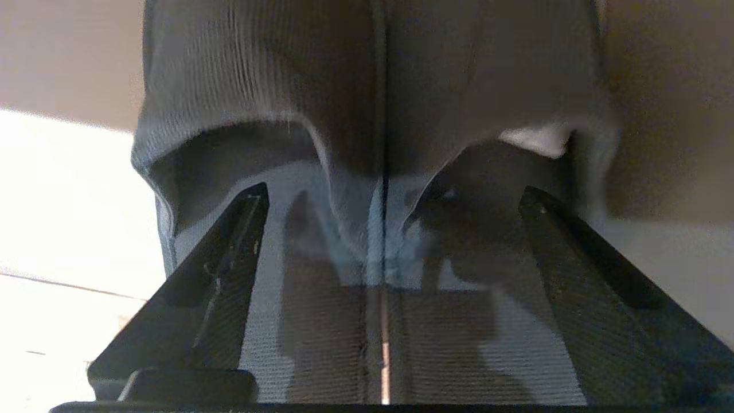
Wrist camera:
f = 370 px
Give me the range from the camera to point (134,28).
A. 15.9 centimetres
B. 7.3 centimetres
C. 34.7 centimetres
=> A.
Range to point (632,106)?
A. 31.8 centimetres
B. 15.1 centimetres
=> B.
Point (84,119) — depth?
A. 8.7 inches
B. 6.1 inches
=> B.
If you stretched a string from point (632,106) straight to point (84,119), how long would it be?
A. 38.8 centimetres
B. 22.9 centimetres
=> B.
